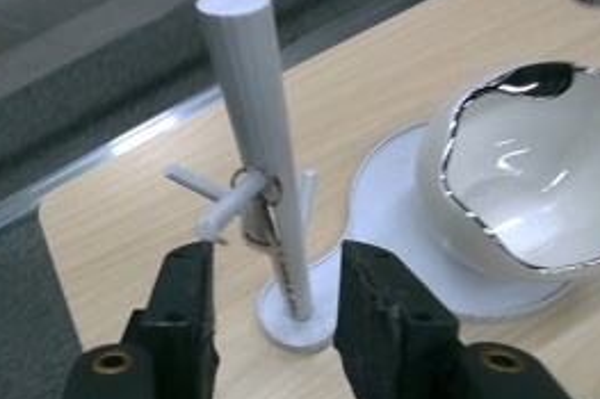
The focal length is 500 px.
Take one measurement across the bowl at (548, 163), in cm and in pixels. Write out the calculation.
Real size: about 11.9 cm
Edges: (511, 69), (584, 273)
Apparent size = sqrt((584 - 511)^2 + (273 - 69)^2) = 217 px
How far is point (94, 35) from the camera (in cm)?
155.9
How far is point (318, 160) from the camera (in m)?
0.414
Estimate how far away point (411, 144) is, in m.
0.388
